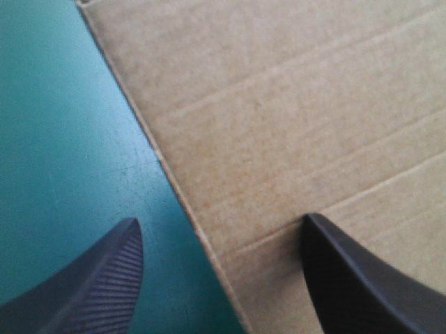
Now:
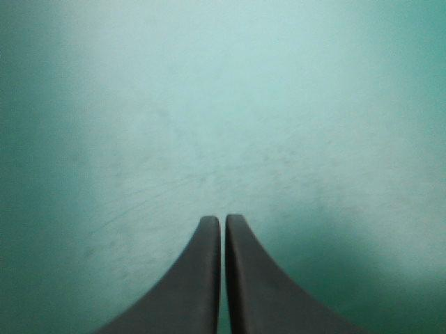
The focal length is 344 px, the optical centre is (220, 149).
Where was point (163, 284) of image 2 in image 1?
on the gripper
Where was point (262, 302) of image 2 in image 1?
on the gripper
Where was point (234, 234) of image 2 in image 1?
on the gripper
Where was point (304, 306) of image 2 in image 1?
on the gripper
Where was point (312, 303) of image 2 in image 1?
on the gripper
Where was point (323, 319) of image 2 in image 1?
on the gripper
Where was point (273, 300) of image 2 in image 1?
on the gripper
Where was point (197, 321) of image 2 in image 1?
on the gripper
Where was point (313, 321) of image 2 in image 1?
on the gripper
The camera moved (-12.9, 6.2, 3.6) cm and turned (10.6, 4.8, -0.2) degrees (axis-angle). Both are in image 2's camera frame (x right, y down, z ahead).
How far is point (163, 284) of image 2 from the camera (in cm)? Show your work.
Match in image 1: it moves with the camera, so can't triangulate
Estimated depth ~ 7.6 cm
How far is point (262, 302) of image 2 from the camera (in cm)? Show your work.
Match in image 1: it moves with the camera, so can't triangulate
Estimated depth ~ 6.8 cm
